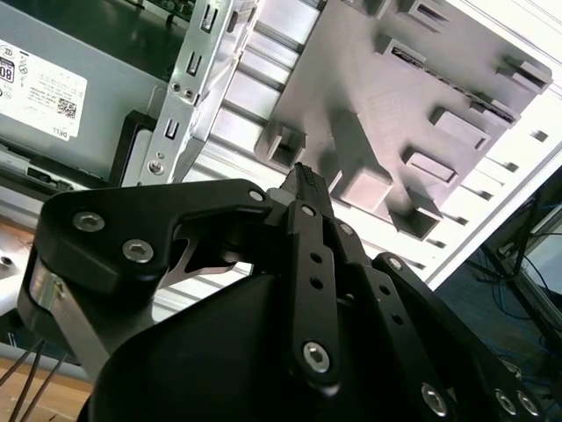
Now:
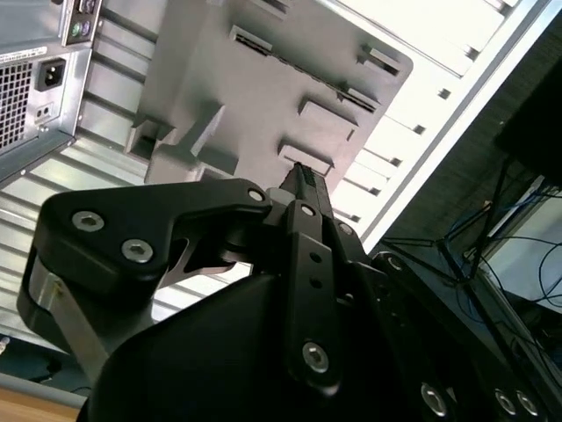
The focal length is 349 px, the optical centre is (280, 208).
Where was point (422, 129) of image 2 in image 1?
[545, 136]
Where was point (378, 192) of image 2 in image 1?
[490, 196]
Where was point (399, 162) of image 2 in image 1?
[516, 168]
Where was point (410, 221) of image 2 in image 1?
hidden
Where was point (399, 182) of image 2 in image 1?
[513, 187]
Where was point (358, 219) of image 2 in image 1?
[466, 222]
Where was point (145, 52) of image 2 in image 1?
[288, 62]
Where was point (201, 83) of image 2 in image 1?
[340, 92]
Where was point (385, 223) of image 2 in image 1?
[491, 227]
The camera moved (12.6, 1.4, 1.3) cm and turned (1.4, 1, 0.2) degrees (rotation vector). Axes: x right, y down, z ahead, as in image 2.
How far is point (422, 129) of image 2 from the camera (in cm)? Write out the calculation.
Same point in image 1: (545, 136)
Lens distortion: small
With the camera's turn undone = (545, 136) rotated by (-1.4, -1, -0.2) degrees = (534, 145)
Disparity in x = 534 - 422 = 112 px
Pixels from centre = 534 - 280 = 254 px
Depth = (focal length * move right - pixels from centre * move ahead) / disparity = (349 * 12.6 - 254 * 1.3) / 112 = (4397.4 - 330.2) / 112 = 4067.2 / 112 = 36.3 cm
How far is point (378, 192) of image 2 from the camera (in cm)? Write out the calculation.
Same point in image 1: (490, 196)
Lens distortion: small
With the camera's turn undone = (490, 196) rotated by (-1.4, -1, -0.2) degrees = (482, 204)
Disparity in x = 482 - 378 = 104 px
Pixels from centre = 482 - 280 = 202 px
Depth = (focal length * move right - pixels from centre * move ahead) / disparity = (349 * 12.6 - 202 * 1.3) / 104 = (4397.4 - 262.6) / 104 = 4134.8 / 104 = 39.8 cm
